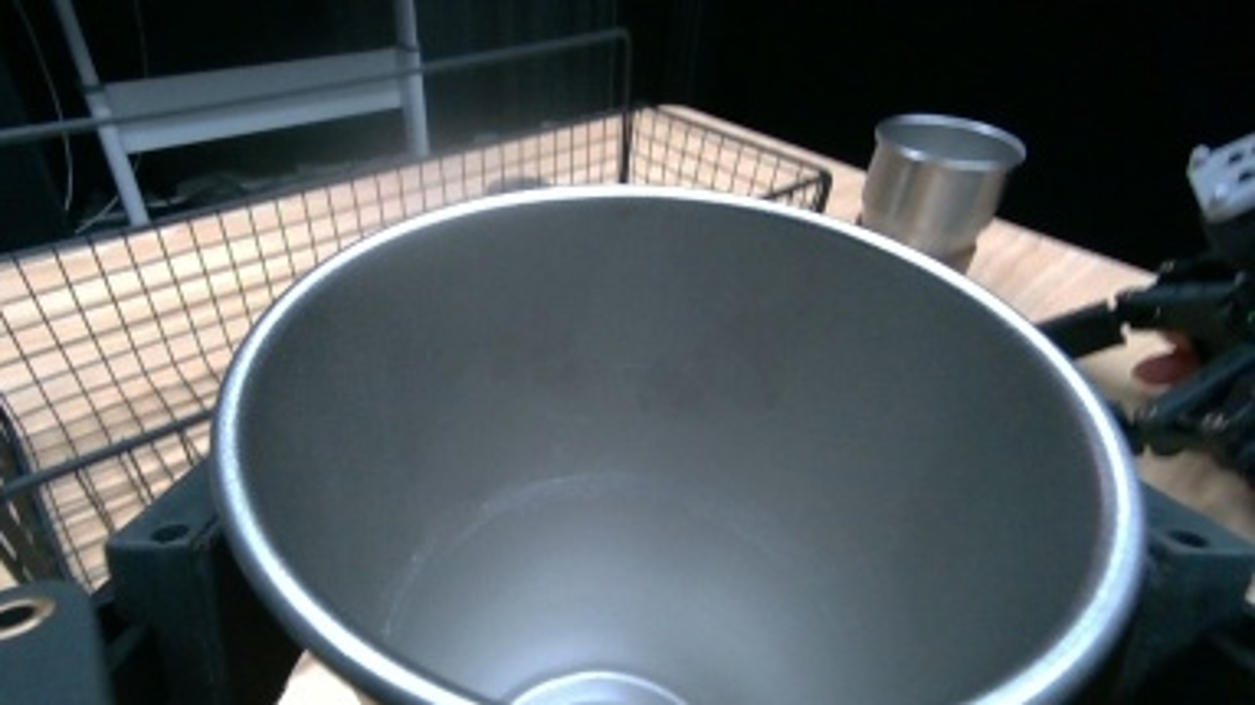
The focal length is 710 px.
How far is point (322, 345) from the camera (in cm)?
7.6
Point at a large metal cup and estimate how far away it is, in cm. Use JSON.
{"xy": [676, 493], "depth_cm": 11.8}
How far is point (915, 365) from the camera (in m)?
0.083
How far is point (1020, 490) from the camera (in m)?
0.069
